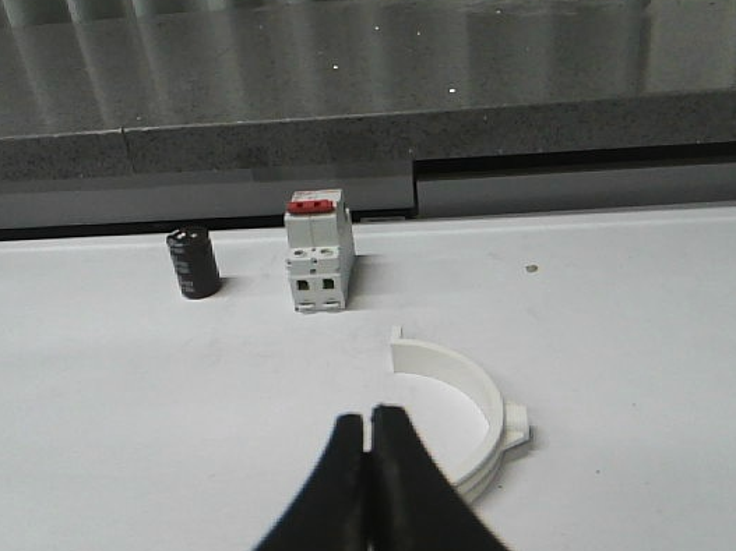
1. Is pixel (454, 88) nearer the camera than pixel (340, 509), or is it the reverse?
Pixel (340, 509).
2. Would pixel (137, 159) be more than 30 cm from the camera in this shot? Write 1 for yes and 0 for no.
1
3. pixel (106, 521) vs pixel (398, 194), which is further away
Pixel (398, 194).
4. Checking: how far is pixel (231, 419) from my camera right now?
38.5 cm.
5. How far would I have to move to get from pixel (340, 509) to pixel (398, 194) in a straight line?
50.5 cm.
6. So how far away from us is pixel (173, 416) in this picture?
39.2 cm.
